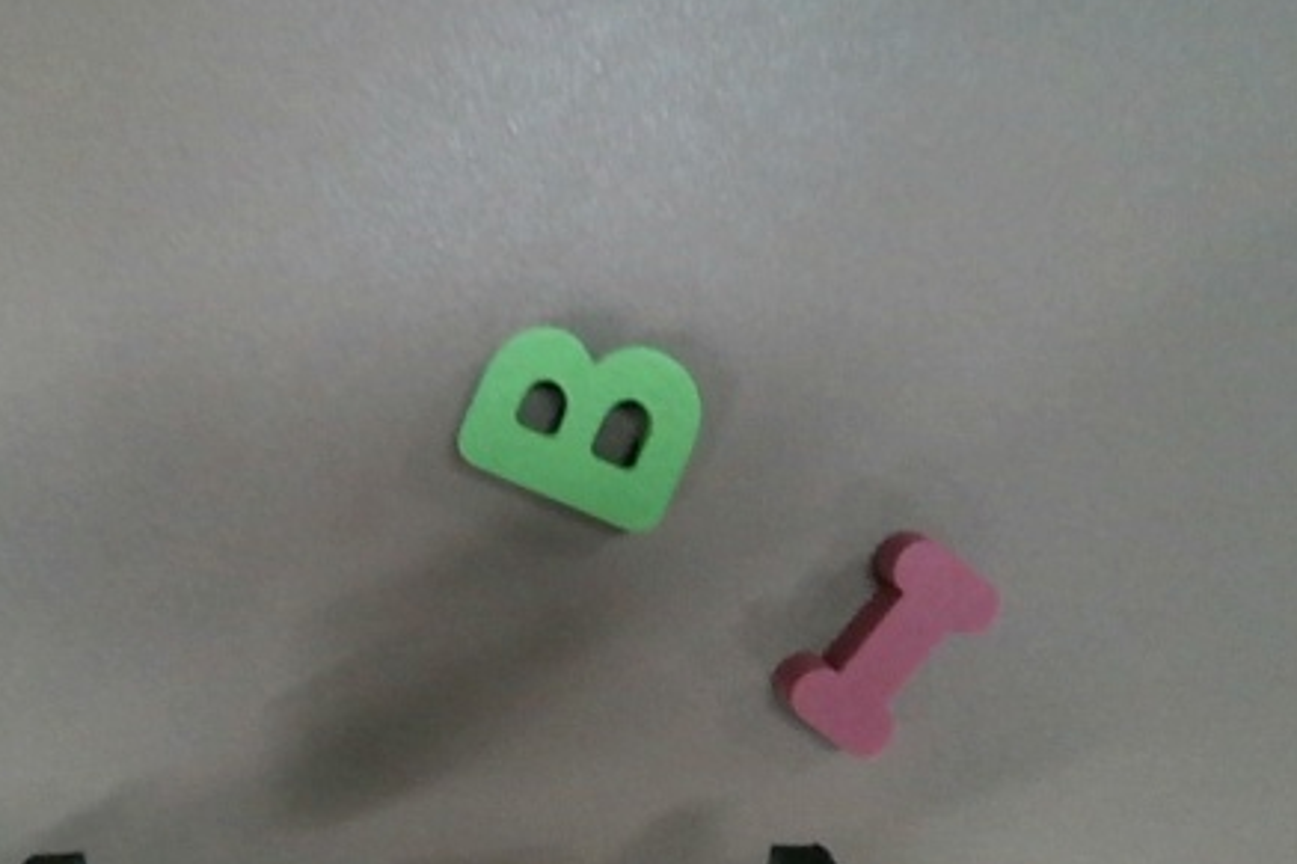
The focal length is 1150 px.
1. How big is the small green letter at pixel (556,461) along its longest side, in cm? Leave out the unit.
3.1
